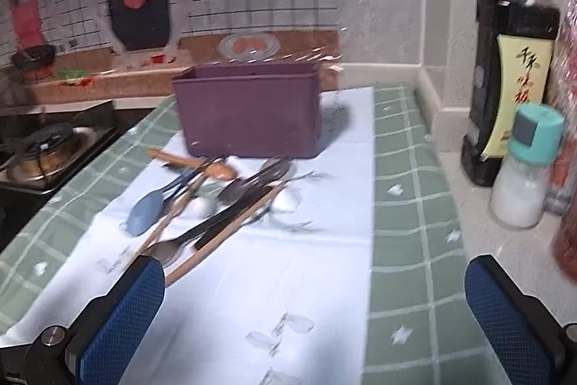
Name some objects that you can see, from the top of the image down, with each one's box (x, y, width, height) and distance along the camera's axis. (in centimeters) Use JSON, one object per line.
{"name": "purple plastic box", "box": [173, 62, 148, 97], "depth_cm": 42.3}
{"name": "salt shaker", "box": [490, 102, 74, 127], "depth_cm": 30.5}
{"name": "wooden spoon", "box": [146, 148, 92, 33], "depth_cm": 42.6}
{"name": "metal spoon", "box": [216, 158, 75, 47], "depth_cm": 42.5}
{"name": "blue spoon", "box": [125, 161, 85, 76], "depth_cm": 34.8}
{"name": "metal spoon", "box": [143, 186, 128, 81], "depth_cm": 30.9}

